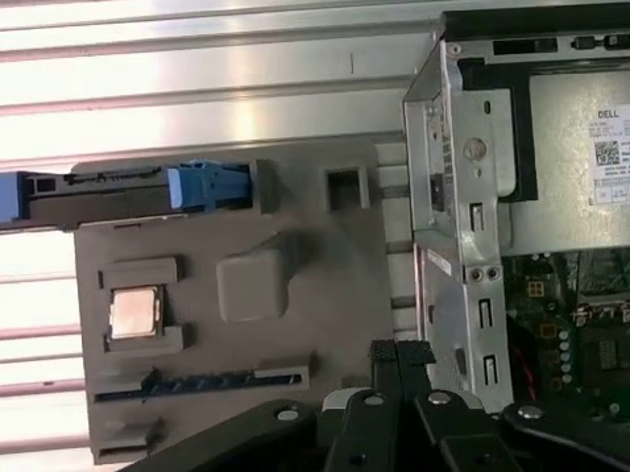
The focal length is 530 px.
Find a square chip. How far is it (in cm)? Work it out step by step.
Pixel: (610, 346)
Opposite edges: (607, 325), (611, 386)
Apparent size = sqrt((611 - 607)^2 + (386 - 325)^2) = 61 px
Real size ≈ 4.2 cm
Depth = focal length * real size / apparent size = 530 * 4.2 / 61 = 36.5 cm
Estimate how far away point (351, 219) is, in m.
0.372
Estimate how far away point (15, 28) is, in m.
0.381
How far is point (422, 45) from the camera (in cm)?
38.4
